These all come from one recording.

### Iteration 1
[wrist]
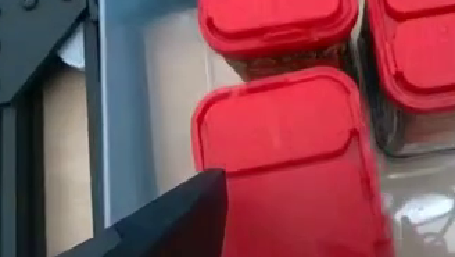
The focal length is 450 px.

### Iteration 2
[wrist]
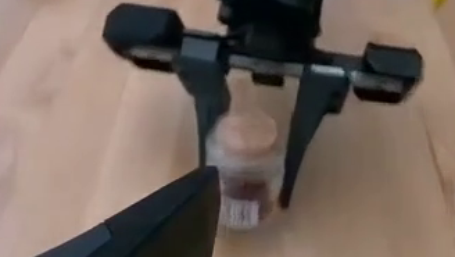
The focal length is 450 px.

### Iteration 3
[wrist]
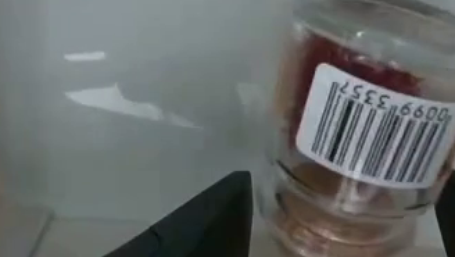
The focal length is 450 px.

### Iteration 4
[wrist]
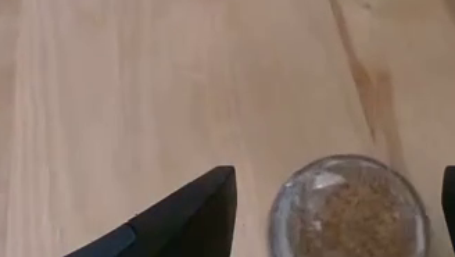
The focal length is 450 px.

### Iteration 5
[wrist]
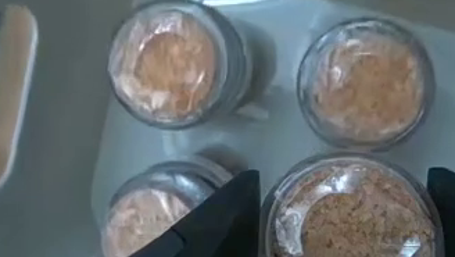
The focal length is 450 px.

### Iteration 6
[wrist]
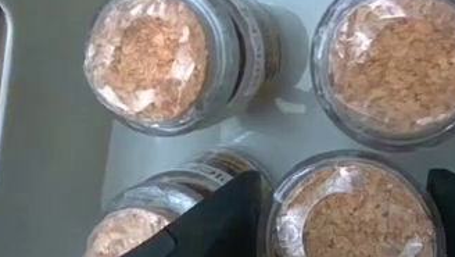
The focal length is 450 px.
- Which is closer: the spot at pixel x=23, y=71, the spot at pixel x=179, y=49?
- The spot at pixel x=179, y=49
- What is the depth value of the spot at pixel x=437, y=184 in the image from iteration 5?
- 0.088 m
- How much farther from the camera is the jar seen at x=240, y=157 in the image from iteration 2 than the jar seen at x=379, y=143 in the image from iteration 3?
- 0.132 m
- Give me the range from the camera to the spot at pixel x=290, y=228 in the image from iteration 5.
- 0.087 m
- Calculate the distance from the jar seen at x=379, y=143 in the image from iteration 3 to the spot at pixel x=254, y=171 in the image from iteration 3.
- 0.052 m
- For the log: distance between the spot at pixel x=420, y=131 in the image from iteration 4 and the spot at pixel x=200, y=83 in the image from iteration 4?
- 0.089 m
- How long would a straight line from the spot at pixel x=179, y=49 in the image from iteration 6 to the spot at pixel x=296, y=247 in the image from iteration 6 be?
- 0.047 m
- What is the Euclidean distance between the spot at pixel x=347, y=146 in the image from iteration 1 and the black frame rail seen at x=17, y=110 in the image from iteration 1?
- 0.173 m
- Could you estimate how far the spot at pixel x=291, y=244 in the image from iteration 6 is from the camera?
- 0.084 m
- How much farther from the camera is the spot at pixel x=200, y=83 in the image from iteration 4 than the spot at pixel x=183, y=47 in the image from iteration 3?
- 0.076 m
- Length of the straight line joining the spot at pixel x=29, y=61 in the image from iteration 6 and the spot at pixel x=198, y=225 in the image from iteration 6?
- 0.078 m
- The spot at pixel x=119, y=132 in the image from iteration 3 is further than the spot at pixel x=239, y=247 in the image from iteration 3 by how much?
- 0.026 m
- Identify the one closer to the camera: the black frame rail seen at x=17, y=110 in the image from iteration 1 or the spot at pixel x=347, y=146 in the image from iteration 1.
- The spot at pixel x=347, y=146 in the image from iteration 1
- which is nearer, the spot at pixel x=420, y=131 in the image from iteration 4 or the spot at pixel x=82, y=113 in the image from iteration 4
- The spot at pixel x=420, y=131 in the image from iteration 4
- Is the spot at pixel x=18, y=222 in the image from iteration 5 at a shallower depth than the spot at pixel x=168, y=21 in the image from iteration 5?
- Nope
